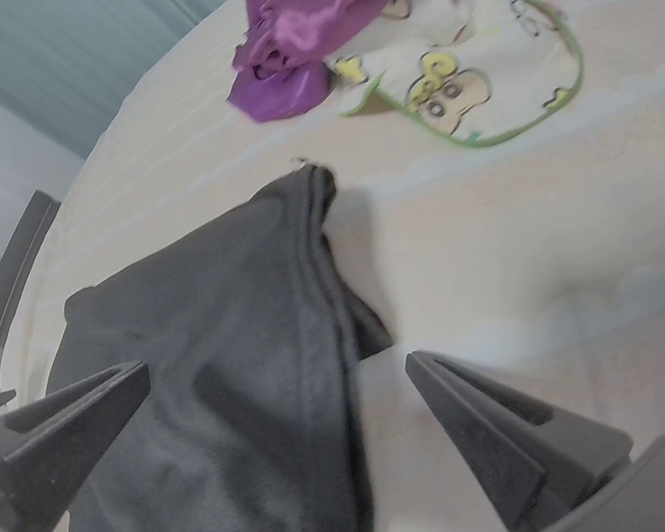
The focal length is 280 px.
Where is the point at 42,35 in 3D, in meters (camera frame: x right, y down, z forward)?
(-1.620, -1.314, 0.708)

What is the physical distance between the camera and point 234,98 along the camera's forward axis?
225mm

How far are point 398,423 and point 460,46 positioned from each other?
0.527ft

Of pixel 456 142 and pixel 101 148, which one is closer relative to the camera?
pixel 456 142

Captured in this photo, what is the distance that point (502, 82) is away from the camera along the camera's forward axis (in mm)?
109

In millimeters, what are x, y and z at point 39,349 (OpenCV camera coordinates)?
(-437, 153, 283)

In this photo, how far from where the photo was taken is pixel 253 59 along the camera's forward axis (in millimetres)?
149

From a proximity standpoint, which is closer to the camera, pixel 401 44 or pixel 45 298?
pixel 401 44

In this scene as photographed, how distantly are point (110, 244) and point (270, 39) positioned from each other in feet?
0.951

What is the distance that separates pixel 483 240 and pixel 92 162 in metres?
0.983

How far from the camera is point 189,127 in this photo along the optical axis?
28.1 cm

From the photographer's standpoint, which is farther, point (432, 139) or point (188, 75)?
point (188, 75)

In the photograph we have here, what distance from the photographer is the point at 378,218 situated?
0.126m

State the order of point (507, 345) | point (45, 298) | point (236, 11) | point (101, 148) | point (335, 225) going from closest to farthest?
point (507, 345) < point (335, 225) < point (45, 298) < point (236, 11) < point (101, 148)

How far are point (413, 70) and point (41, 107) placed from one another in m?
2.521

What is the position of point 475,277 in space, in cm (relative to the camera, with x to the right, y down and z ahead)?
(5.1, 0.5, 9.9)

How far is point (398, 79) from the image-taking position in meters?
0.118

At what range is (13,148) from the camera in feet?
3.595

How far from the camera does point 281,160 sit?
173 millimetres

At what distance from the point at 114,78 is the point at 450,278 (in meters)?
2.041

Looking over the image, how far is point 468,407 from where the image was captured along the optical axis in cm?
6.6

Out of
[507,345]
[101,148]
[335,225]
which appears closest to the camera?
[507,345]

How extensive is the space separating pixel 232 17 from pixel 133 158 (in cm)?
45.6
